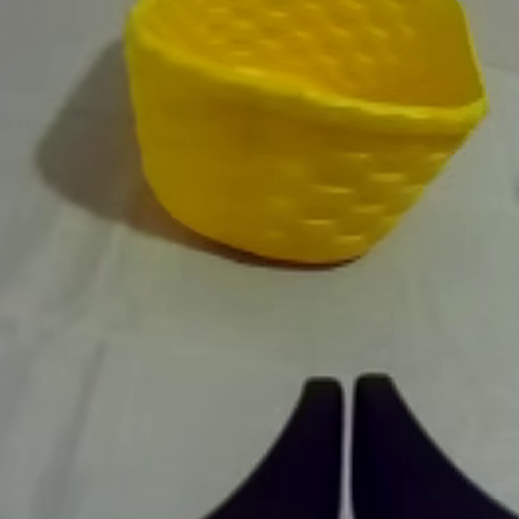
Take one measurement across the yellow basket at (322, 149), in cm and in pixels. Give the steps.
Real size ≈ 17.1 cm
Edge pixels: (128, 48), (456, 149)
Apparent size = √((456 − 128)² + (149 − 48)²) = 343 px
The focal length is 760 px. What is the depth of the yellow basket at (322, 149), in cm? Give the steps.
Distance = focal length × real size ÷ apparent size = 760 × 17.1 ÷ 343 = 37.9 cm
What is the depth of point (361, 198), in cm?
38.8
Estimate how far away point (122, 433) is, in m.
0.313
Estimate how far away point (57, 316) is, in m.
0.352
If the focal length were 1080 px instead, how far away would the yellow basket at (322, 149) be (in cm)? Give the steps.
Distance = focal length × real size ÷ apparent size = 1080 × 17.1 ÷ 343 = 53.8 cm
